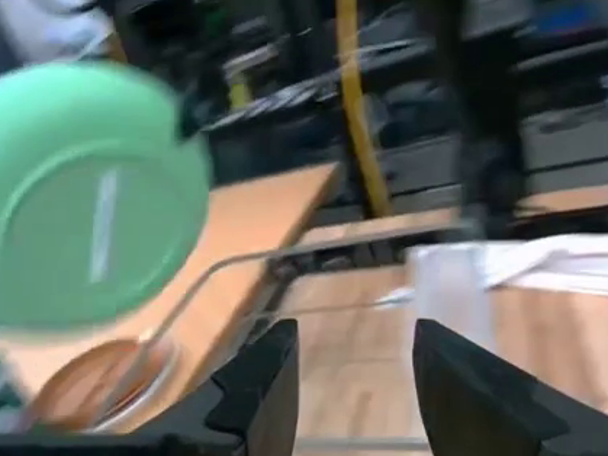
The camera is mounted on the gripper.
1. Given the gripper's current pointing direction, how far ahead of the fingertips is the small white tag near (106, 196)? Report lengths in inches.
I'd say 10.3 in.
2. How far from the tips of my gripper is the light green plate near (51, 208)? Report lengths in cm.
The gap is 31.5 cm.
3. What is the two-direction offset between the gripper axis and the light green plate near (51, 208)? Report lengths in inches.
It's 7.9 in to the left and 1.1 in down.
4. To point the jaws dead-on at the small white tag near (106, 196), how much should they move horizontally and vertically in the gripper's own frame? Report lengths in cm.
To line the gripper up with the small white tag near (106, 196) in its own frame, it should move 16.6 cm to the left and 2.5 cm down.
